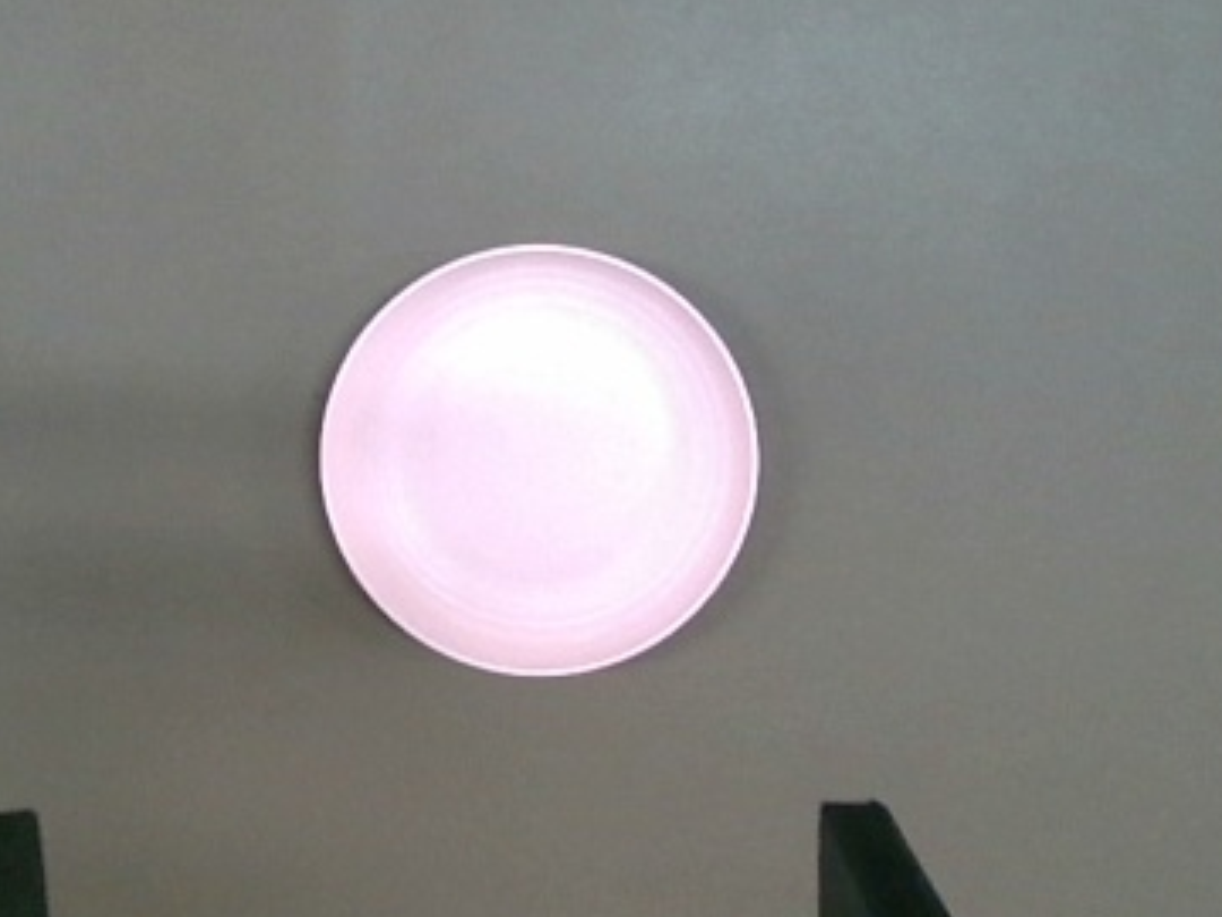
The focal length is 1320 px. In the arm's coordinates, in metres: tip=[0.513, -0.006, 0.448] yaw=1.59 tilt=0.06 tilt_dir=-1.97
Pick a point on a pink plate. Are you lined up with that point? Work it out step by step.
Pink plate: pixel (541, 456)
Where the gripper would land: (542, 397)
Offset right in the picture ≈ -0.001 m
Offset up in the picture ≈ -0.027 m
Picture right, in the arm's axes = (cos(yaw), sin(yaw)) = (cos(1.59), sin(1.59)) = (-0.019, 1.000)
Picture up, in the arm's axes = (-sin(yaw), cos(yaw)) = (-1.000, -0.019)
Move = offset right × picture right + offset up × picture up = -0.001 × (-0.019, 1.000) + (-0.027) × (-1.000, -0.019) = (0.027, 0.000) m
Goal = tip + move = (0.513, -0.006) + (0.027, 0.000) = (0.540, -0.006) m
Distance to move = √(0.027² + 0.000²) = 0.027 m
Lined up (within 0.02 m)? 0.027 ≥ 0.02, so no
